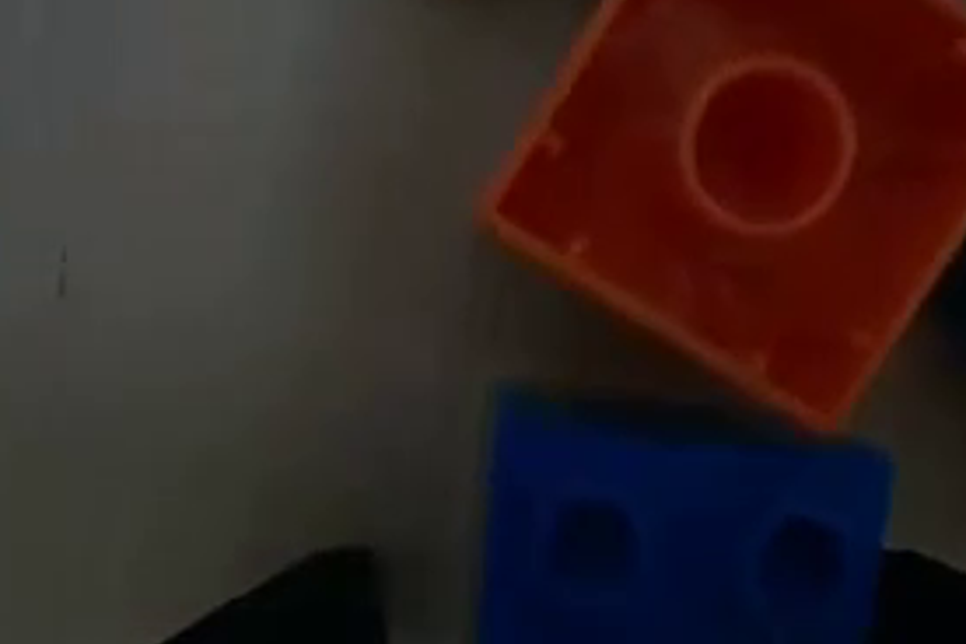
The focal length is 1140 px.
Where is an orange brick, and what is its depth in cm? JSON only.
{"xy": [789, 113], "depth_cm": 8.4}
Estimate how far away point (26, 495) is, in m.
0.11
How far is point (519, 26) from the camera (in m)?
0.10
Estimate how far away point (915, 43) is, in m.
0.08
